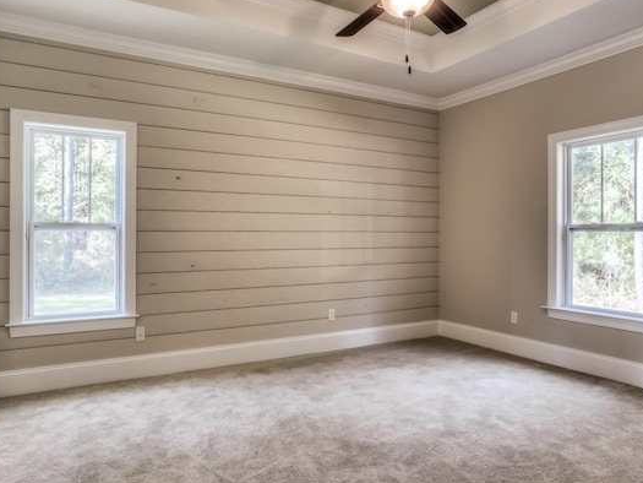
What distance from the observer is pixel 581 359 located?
3915mm

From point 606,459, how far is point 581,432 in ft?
1.08

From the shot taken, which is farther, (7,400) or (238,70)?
(238,70)

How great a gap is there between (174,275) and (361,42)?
8.40ft

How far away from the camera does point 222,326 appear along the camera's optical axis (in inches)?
160

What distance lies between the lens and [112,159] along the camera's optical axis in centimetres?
368

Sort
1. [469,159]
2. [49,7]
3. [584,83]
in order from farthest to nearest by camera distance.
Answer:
[469,159] > [584,83] > [49,7]

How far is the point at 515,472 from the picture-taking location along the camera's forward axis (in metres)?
2.25

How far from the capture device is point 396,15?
8.98 feet

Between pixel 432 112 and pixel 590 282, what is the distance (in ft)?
8.27

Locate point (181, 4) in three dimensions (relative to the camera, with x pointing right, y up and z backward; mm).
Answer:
(-984, 1668, -3219)

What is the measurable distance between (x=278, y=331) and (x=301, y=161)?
5.46ft

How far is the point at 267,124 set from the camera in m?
4.27

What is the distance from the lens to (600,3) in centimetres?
307

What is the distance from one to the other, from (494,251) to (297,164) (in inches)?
87.2

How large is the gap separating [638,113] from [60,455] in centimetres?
453

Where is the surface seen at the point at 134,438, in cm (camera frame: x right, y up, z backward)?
(-109, -114, -262)

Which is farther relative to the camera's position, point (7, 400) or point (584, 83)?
point (584, 83)

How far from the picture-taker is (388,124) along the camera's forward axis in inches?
197

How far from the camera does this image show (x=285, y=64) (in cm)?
418

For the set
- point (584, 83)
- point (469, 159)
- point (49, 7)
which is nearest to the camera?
point (49, 7)

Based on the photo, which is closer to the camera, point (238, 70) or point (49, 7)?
point (49, 7)

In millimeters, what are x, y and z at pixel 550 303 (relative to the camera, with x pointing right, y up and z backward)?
(2098, -568, -4180)
